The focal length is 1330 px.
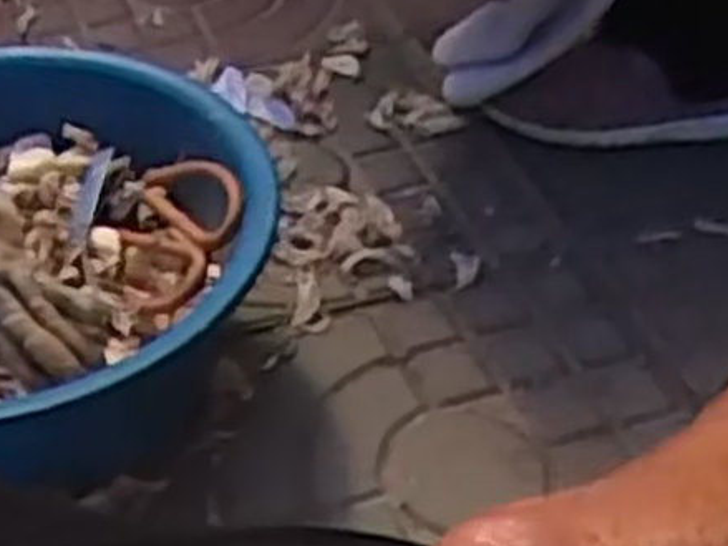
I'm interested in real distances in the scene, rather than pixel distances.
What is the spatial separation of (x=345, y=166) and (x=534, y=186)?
130 millimetres

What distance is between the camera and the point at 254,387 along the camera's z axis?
80.1 centimetres

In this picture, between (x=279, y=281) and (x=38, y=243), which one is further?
(x=279, y=281)

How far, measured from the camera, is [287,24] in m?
1.027

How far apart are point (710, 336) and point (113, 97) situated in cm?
39.5

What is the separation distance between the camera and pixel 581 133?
925mm

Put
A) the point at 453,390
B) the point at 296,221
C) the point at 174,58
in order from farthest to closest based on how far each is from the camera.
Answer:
the point at 174,58
the point at 296,221
the point at 453,390

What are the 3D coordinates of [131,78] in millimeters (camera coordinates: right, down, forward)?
(-143, -120, 811)

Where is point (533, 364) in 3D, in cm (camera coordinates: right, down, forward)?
(10.2, 5.5, 81.5)

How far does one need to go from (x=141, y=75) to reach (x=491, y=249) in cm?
25.5

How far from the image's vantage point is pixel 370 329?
831 millimetres

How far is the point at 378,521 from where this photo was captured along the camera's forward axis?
0.738 metres

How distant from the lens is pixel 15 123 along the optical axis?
83.2cm

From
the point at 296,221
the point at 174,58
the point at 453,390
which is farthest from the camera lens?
the point at 174,58

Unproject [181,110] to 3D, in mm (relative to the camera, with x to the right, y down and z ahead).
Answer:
(-111, -99, 801)

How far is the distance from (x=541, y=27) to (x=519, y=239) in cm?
13.8

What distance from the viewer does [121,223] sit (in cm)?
78.4

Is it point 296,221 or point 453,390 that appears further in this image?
point 296,221

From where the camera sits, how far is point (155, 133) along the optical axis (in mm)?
813

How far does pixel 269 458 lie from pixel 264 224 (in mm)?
143

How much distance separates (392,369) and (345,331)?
0.136 ft

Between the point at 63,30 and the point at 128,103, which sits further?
the point at 63,30

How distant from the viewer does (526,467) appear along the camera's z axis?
76.0 centimetres
